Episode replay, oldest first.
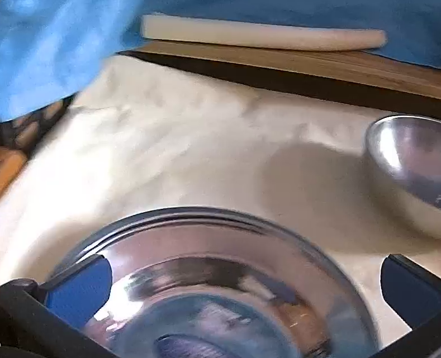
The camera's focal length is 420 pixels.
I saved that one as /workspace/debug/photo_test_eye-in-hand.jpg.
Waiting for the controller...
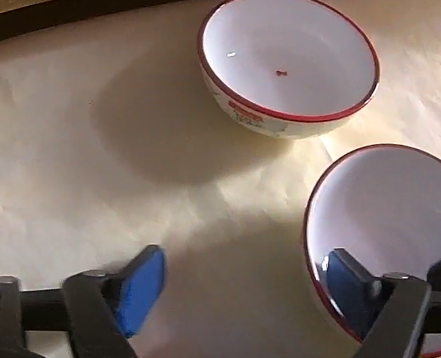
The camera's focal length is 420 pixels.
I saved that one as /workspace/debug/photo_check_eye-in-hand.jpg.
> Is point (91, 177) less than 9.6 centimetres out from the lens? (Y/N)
N.
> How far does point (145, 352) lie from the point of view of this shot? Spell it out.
Fifteen centimetres.
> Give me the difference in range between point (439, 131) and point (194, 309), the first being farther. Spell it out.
Six centimetres.
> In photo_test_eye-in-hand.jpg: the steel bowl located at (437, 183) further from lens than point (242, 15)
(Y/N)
N.
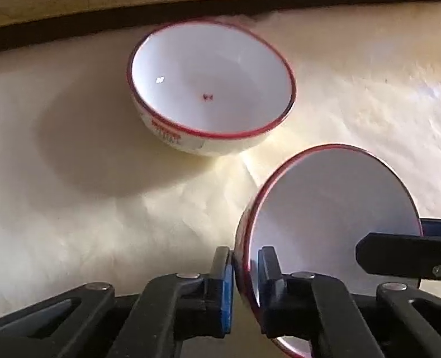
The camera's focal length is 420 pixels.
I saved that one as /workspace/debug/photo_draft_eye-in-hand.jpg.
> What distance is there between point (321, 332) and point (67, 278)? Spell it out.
Thirteen centimetres.
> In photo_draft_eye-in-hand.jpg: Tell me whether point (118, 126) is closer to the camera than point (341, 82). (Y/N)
Y.
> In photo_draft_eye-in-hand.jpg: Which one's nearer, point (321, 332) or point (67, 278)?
Point (321, 332).
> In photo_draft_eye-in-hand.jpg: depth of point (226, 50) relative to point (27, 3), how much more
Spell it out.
Six centimetres.
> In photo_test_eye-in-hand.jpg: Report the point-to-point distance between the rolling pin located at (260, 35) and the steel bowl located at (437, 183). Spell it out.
Twenty centimetres.
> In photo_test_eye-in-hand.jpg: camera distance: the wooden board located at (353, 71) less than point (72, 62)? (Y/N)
N.
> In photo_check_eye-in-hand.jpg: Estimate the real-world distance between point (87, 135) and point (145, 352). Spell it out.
Eleven centimetres.
